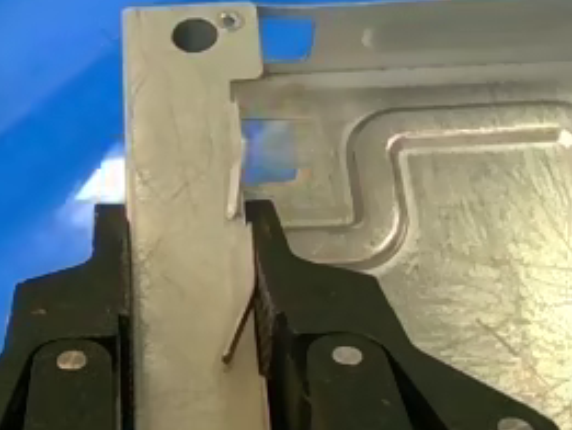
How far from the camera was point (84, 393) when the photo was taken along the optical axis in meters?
0.114

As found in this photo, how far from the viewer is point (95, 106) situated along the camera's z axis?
1.195ft

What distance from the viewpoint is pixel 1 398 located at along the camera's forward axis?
0.369 feet

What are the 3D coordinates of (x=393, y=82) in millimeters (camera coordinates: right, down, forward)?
(21, -28, 207)

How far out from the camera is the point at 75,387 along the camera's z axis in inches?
4.51

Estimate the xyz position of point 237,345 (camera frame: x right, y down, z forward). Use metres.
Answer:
(-0.008, 0.021, 0.151)

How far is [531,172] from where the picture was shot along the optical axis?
20.0 centimetres

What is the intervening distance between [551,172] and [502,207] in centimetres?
1.3

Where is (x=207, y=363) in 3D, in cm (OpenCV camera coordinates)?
(-1.3, 2.3, 14.9)

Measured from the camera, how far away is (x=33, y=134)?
35.4cm

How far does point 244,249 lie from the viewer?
160 millimetres

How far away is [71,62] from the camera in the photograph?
1.215 ft

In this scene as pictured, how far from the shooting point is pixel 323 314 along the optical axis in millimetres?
134
